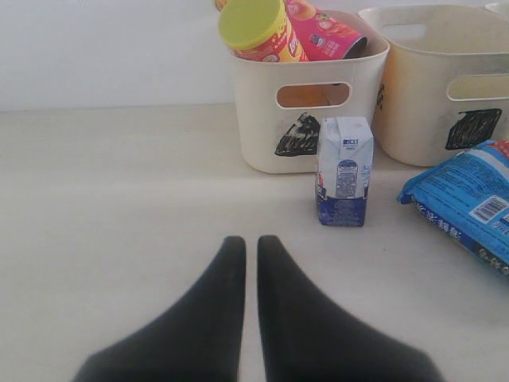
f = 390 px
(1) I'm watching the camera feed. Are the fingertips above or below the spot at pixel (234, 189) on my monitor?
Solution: Below
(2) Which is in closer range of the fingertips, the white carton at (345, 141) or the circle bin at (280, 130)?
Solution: The white carton
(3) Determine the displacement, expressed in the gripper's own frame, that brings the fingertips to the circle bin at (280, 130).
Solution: Right: 2.9 cm, down: 3.9 cm and forward: 33.3 cm
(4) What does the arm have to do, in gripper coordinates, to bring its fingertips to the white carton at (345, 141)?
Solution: Right: 8.0 cm, down: 2.3 cm and forward: 23.3 cm
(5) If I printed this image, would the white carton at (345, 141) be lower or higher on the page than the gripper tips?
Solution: Higher
